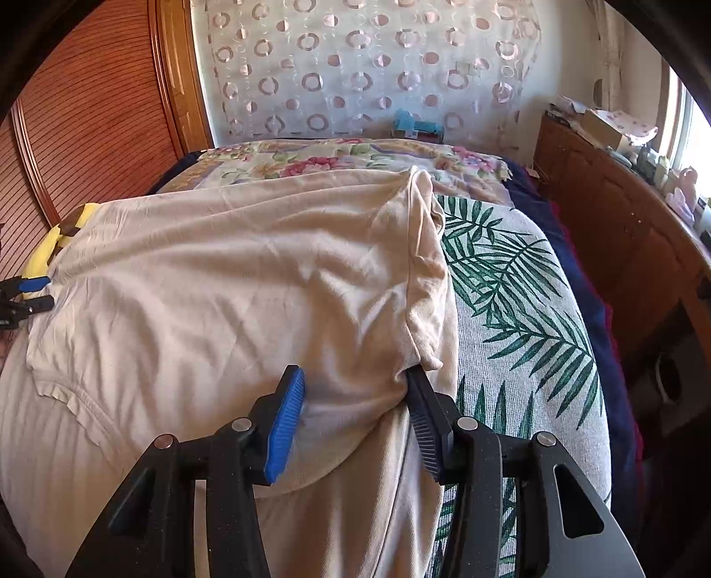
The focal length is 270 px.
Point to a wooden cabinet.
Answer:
(622, 222)

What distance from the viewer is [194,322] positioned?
0.537 feet

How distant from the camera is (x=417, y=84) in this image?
52.49 inches

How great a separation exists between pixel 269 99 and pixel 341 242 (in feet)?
6.622

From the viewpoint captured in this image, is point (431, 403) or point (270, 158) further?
point (270, 158)

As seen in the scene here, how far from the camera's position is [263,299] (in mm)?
171

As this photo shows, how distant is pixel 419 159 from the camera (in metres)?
1.034

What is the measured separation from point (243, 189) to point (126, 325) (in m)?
0.172

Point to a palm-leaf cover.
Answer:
[511, 311]

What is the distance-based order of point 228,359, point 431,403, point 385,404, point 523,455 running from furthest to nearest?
point 228,359, point 385,404, point 431,403, point 523,455

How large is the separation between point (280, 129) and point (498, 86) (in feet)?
5.125

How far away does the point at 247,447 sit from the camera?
2.77 inches

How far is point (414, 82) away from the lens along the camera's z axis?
132.4 centimetres

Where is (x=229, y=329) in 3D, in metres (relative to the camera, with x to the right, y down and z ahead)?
(-0.076, 0.015, 0.160)

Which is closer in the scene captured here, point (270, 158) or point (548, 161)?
point (270, 158)

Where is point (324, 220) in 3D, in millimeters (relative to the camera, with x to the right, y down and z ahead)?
(-22, -63, 201)

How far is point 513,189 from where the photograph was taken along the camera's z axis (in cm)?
92.8

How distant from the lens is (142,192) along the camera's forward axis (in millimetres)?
800

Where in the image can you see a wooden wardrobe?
[89,111]

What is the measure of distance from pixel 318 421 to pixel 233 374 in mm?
59
